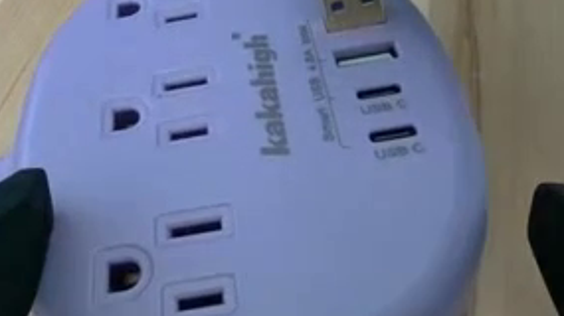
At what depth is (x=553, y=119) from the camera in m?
0.155

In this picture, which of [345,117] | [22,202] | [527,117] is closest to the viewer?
[22,202]

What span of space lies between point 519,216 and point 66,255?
3.67 inches

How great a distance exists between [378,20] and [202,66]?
0.037 metres

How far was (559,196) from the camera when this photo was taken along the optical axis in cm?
10.4

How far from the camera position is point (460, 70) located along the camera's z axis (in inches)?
6.57

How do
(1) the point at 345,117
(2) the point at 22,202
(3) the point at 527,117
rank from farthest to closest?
(3) the point at 527,117
(1) the point at 345,117
(2) the point at 22,202

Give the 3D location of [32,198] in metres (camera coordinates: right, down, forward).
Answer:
(-0.038, 0.006, 0.096)

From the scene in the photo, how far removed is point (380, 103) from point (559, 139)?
0.187ft

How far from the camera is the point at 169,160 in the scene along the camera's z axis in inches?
4.46

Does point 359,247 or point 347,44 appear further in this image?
point 347,44

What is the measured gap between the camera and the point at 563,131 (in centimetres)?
15.3

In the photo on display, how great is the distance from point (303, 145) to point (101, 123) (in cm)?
3.9

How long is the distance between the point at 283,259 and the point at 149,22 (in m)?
0.063

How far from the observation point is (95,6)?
140mm

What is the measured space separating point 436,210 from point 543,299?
4.1 cm

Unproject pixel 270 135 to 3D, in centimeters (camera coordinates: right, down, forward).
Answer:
(-0.2, -0.4, 11.5)

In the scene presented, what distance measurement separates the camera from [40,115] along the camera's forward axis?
0.398 ft

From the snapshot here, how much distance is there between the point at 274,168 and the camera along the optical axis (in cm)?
11.1

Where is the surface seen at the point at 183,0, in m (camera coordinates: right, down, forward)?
(-0.022, -0.035, 0.139)

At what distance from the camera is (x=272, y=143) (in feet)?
0.375

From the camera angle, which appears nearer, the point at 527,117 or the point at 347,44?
the point at 347,44

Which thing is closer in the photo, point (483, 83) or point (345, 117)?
point (345, 117)
